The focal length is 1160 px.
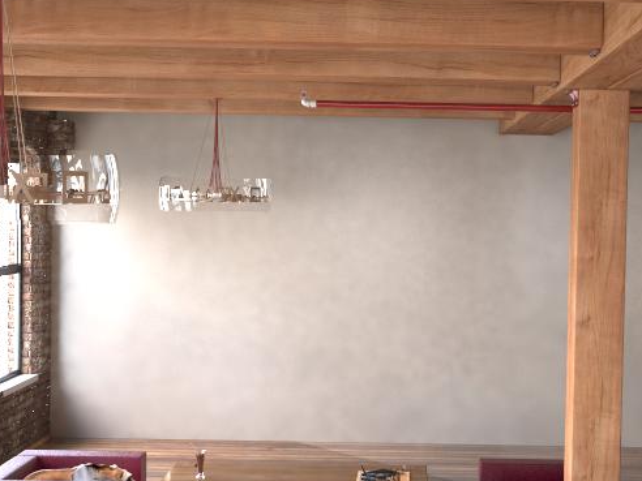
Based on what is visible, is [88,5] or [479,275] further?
[479,275]

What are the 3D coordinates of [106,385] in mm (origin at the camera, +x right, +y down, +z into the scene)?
(-2111, 1433, 11669)

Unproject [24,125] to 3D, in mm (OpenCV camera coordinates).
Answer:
(-2516, -979, 10107)

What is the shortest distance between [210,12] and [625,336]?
7.20 m

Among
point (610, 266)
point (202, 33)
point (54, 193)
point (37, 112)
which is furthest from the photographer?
point (37, 112)

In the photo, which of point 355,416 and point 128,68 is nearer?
point 128,68

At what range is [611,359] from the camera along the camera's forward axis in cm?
666

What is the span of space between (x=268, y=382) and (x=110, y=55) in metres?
5.38

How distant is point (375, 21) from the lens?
17.2 ft

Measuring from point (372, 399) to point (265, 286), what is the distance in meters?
1.55

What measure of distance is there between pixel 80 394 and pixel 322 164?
3307mm

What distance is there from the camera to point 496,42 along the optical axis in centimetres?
520

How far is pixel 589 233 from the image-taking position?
21.8ft

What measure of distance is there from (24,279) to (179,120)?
212 centimetres

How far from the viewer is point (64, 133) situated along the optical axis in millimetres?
11335

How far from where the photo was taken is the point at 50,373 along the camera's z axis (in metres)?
11.7

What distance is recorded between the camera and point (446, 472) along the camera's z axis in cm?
1023

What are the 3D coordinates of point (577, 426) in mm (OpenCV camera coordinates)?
(1503, 1096, 6684)

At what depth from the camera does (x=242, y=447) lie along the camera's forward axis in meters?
11.3

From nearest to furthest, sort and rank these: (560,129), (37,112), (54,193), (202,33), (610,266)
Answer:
(54,193) < (202,33) < (610,266) < (560,129) < (37,112)

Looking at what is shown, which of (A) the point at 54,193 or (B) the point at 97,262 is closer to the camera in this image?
(A) the point at 54,193

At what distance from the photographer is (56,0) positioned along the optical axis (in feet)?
17.5

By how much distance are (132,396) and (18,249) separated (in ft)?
5.95
